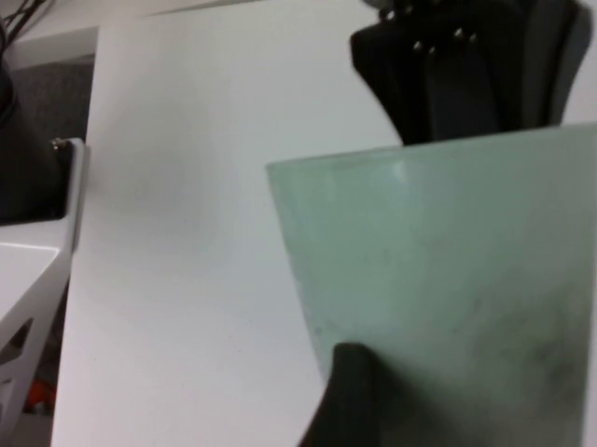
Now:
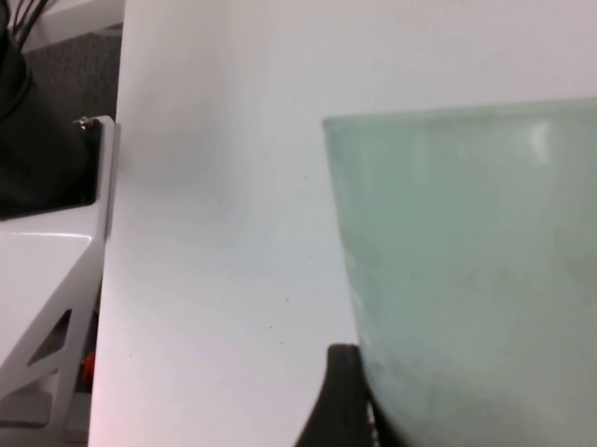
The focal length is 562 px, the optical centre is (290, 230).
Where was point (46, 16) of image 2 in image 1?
[19, 42]
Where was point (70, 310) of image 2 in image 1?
[32, 318]
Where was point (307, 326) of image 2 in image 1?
[261, 334]
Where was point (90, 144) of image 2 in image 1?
[63, 164]
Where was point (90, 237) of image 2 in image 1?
[57, 250]
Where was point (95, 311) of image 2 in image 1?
[55, 321]
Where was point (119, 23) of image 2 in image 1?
[90, 55]
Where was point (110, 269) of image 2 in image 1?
[77, 279]
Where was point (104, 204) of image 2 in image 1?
[72, 219]
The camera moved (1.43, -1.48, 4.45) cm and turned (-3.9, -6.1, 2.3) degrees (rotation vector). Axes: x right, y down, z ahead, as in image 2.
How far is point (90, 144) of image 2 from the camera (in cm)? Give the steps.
In image 1: (63, 164)
Lens distortion: small
With the camera's turn undone = (63, 164) rotated by (3.9, 6.1, -2.3) degrees = (125, 136)
Disparity in x = 125 - 90 = 35 px
Pixels from centre = 125 - 290 = -165 px
Depth = (focal length × move right - pixels from centre × move ahead) / disparity = (562 × 1.43 - (-165) × 4.45) / 35 = (803.66 - (-734.25)) / 35 = 1537.91 / 35 = 43.9 cm
